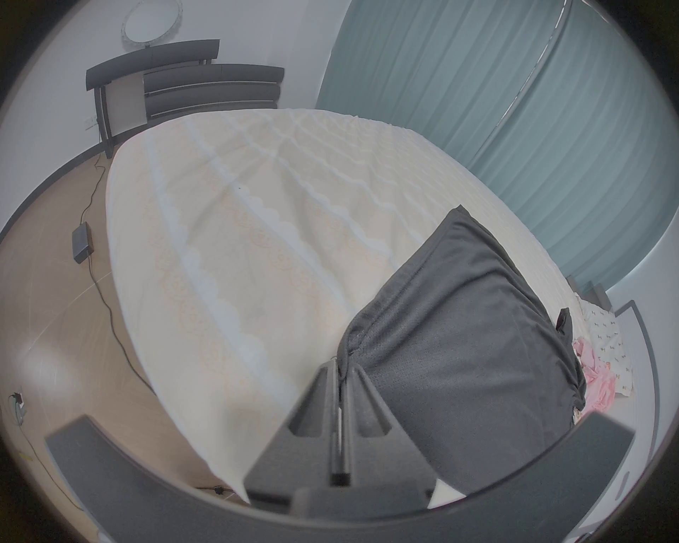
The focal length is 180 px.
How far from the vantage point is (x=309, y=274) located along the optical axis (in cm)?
14.0

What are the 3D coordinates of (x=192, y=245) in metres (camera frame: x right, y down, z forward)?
(-0.117, -0.020, 0.123)

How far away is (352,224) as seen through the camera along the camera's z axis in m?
0.195

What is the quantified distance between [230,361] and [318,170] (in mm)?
256

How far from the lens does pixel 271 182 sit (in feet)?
0.626

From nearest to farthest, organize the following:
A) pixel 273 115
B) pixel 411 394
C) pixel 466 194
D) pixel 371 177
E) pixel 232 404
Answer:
pixel 232 404 → pixel 411 394 → pixel 371 177 → pixel 273 115 → pixel 466 194

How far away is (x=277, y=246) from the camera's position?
0.477ft

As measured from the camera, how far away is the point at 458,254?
216 millimetres

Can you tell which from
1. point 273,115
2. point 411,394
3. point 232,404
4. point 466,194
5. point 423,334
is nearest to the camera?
point 232,404

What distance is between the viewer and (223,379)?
88 millimetres

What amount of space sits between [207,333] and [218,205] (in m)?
0.121

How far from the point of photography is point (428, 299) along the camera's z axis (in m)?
0.153

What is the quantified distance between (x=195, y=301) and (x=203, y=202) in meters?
0.104

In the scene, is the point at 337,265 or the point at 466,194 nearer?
the point at 337,265

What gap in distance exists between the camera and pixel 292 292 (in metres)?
0.130

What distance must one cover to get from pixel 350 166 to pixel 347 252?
0.199 meters

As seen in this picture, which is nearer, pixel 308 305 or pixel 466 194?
pixel 308 305

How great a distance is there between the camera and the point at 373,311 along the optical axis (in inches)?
5.09

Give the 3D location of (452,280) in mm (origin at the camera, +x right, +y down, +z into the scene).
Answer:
(123, 10, 179)

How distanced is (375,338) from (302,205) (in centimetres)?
14.6

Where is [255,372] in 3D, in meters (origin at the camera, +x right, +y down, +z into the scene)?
(-0.050, 0.061, 0.096)

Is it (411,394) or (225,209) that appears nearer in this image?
(411,394)

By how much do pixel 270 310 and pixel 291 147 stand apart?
0.281m
